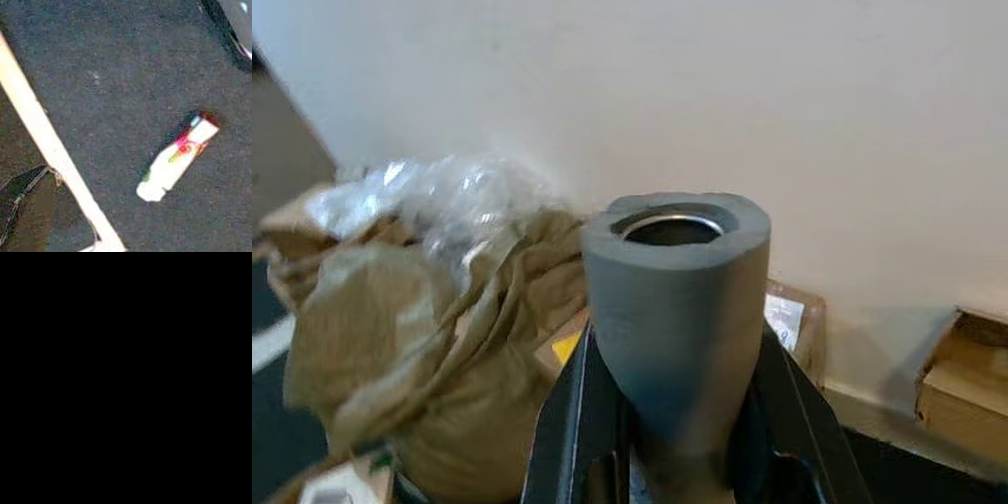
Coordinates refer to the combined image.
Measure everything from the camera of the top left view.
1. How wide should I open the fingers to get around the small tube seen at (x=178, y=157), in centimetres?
It's about 4.4 cm across.
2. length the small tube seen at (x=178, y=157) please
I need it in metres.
Around 0.161 m, longest side.
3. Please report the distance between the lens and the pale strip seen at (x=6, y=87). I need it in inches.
About 23.8 in from the camera.
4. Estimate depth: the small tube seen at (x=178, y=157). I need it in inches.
About 24.2 in from the camera.
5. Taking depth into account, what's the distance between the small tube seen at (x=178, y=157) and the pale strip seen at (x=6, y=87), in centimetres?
That's roughly 26.2 cm.
